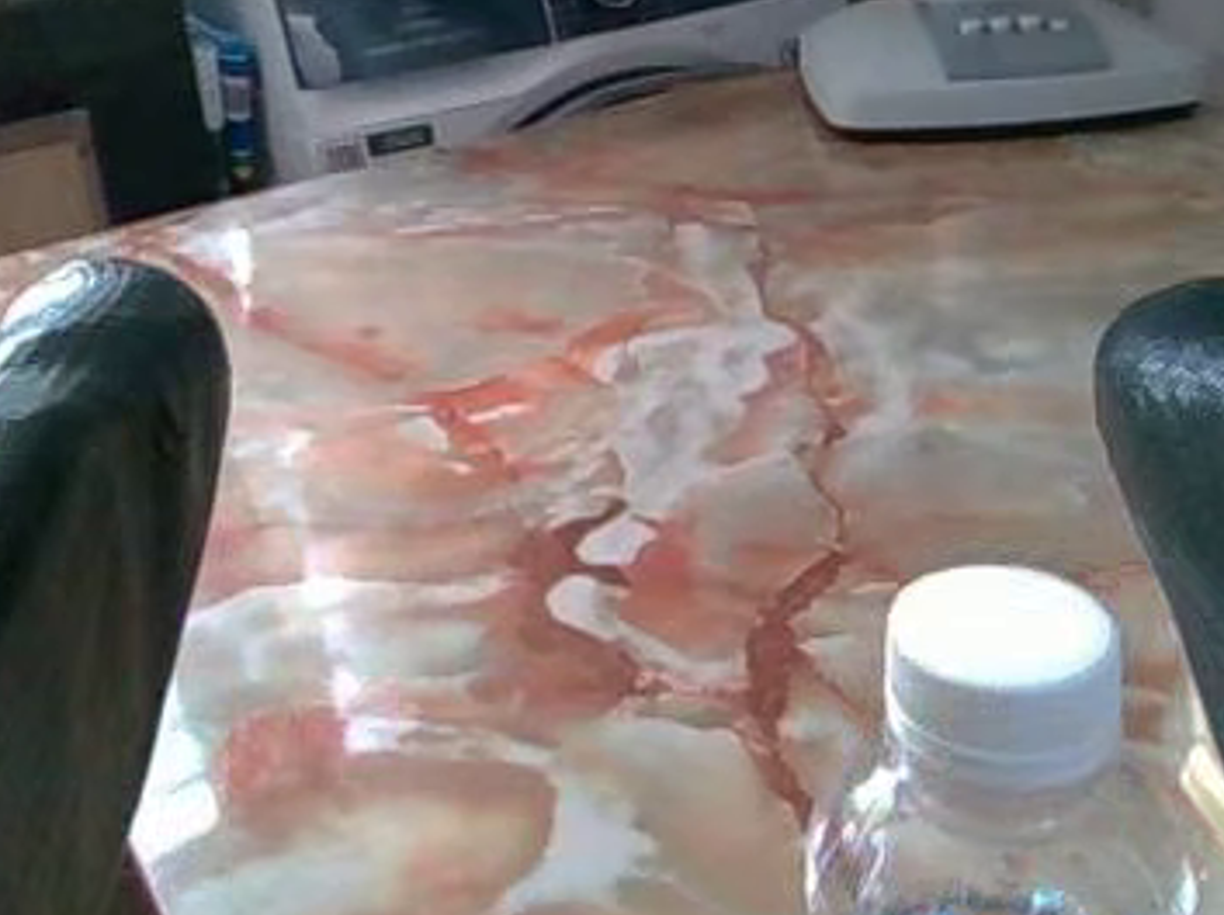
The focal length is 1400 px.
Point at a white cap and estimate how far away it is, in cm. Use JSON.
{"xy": [1000, 653], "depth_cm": 17.7}
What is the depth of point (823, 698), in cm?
37.6
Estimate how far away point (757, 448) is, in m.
0.508
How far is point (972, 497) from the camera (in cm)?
46.3
